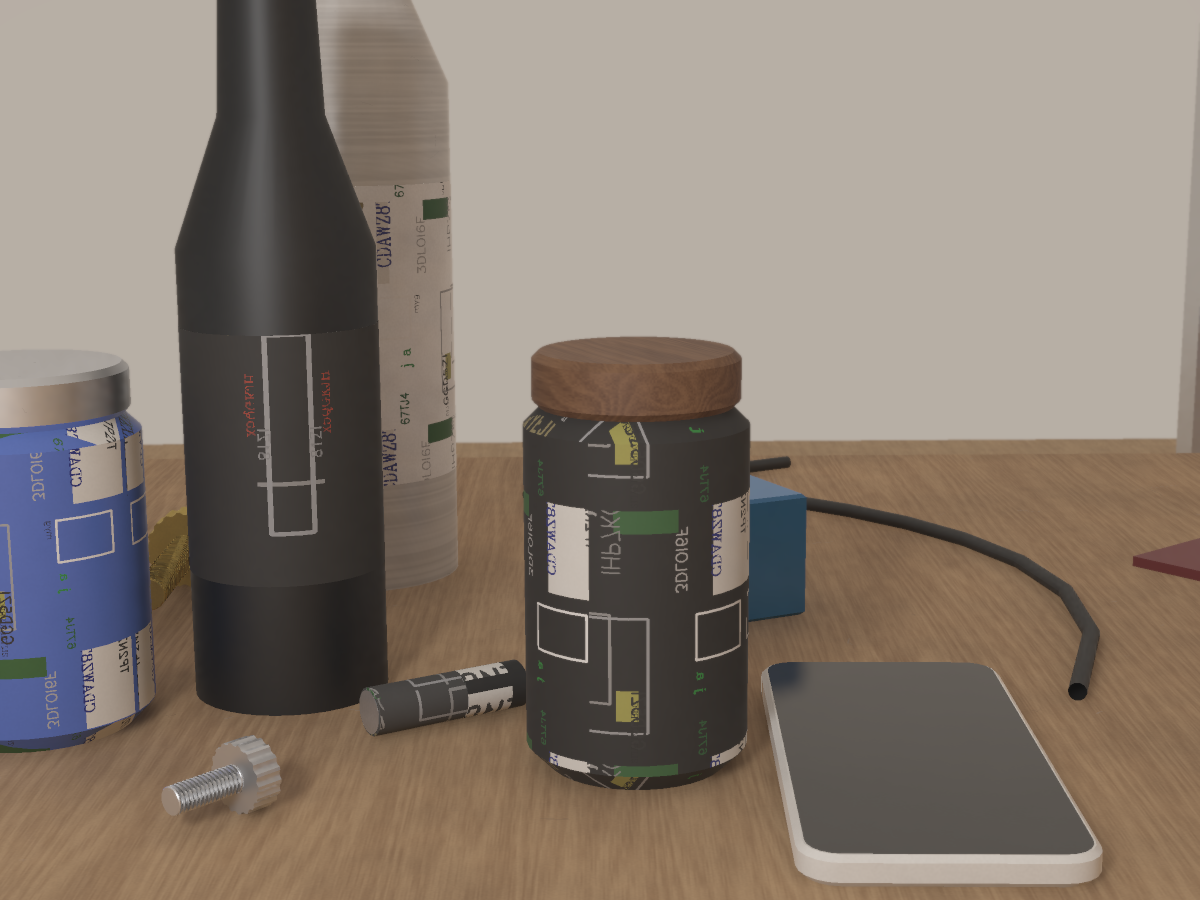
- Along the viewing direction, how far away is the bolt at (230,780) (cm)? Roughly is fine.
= 48
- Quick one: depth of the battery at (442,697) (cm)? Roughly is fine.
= 55
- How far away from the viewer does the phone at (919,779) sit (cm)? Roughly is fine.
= 49
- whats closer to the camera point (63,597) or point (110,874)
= point (110,874)
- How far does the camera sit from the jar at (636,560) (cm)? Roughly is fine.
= 49
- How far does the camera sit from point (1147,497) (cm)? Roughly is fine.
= 85
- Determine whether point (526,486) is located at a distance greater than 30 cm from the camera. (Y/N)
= Y.
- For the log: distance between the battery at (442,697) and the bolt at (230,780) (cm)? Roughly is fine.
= 8
